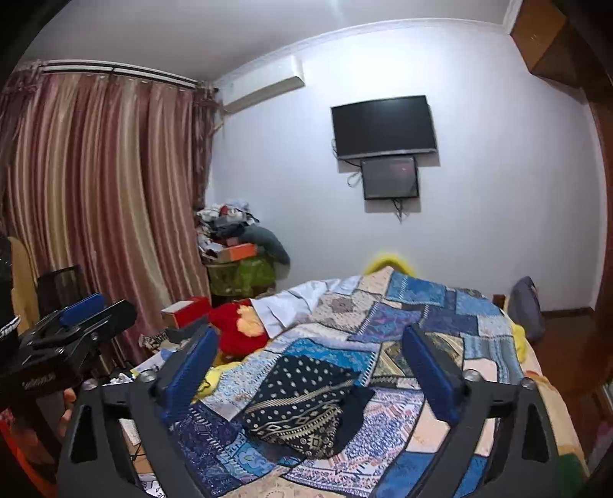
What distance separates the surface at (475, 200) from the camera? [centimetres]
Close to 134.6 cm.
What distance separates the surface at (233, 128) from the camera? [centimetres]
Close to 206.6 cm.
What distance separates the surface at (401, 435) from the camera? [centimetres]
Close to 31.7 cm.
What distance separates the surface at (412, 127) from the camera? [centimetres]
Close to 136.5 cm.
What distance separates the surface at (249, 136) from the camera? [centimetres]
Close to 200.7 cm.
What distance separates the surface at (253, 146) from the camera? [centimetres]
Close to 201.3 cm.
